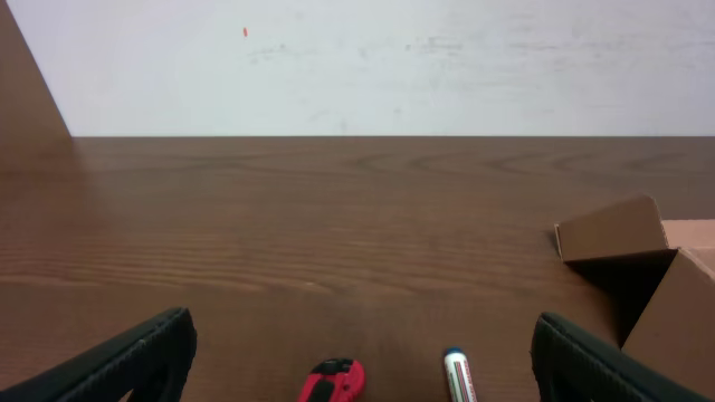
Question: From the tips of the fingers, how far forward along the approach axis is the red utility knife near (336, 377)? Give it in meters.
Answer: approx. 0.10 meters

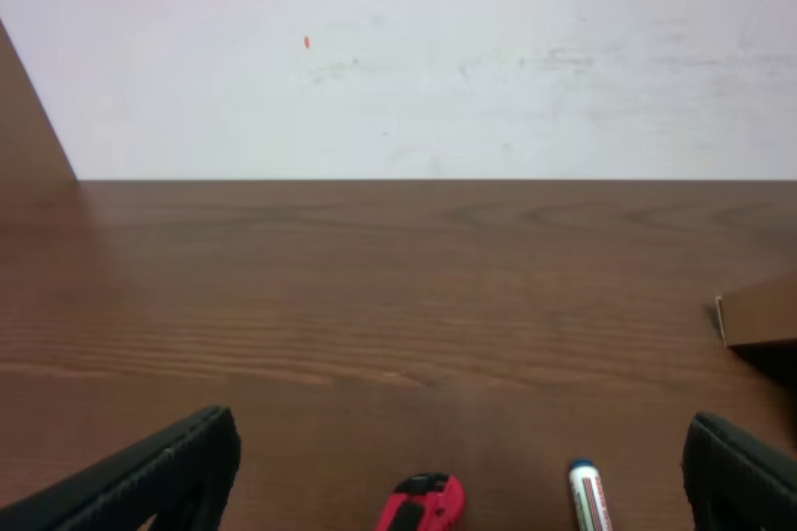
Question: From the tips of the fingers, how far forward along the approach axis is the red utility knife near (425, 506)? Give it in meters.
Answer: approx. 0.09 meters

